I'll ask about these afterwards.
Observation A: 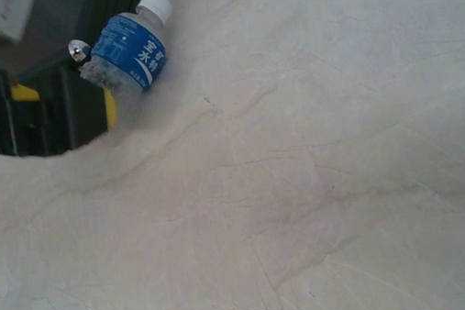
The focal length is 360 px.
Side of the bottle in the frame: left.
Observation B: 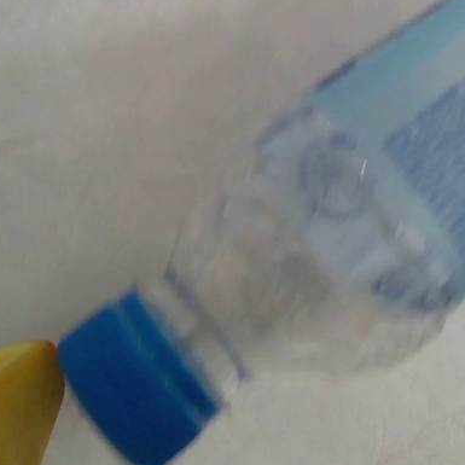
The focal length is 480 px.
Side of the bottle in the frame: right.
